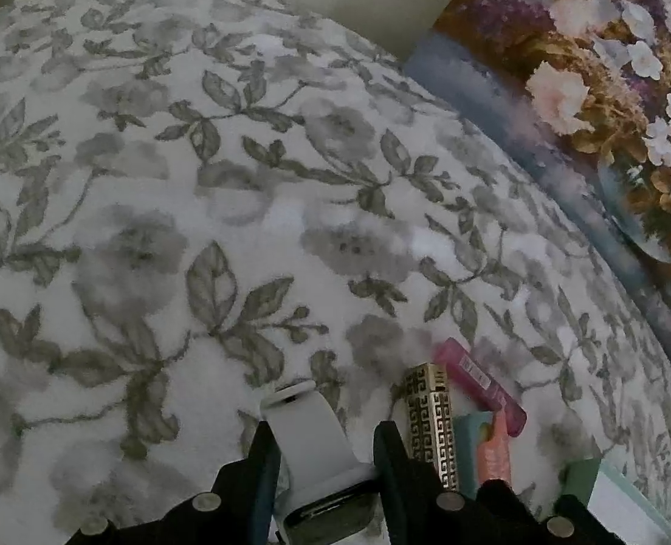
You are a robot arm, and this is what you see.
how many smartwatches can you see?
There is one smartwatch.

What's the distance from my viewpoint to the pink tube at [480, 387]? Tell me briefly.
The pink tube at [480, 387] sits 20.8 cm from the camera.

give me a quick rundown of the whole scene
A dark gripper reaches in from the bottom edge around a white-strapped smartwatch on a white fabric with grey flowers and leaves. Just right of it is a cluster of small items, including a gold patterned one and a bright pink one, with a pale green and white object near the right edge. A colorful picture of flowers fills the top right corner.

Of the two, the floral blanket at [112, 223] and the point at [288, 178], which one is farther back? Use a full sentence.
For the floral blanket at [112, 223] versus the point at [288, 178], the deeper object is the point at [288, 178].

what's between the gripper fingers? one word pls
Smartwatch

